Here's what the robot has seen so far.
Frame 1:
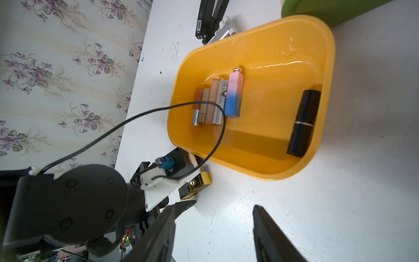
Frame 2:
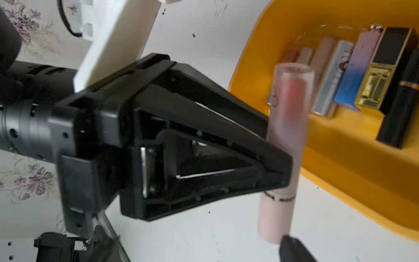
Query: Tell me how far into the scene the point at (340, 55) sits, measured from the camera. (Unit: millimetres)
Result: 290 mm
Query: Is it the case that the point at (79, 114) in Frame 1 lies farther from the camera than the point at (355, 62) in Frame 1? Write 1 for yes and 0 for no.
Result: 1
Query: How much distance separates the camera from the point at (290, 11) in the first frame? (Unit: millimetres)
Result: 161 mm
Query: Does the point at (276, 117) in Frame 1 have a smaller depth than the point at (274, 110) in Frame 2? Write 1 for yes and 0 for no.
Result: 0
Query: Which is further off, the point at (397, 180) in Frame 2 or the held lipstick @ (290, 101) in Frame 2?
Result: the point at (397, 180) in Frame 2
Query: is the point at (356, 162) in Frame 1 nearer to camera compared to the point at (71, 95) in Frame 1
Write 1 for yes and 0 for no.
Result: 1
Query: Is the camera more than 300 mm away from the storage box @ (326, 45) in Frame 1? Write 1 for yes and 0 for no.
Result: 0
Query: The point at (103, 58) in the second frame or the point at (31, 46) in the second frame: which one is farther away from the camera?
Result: the point at (31, 46) in the second frame
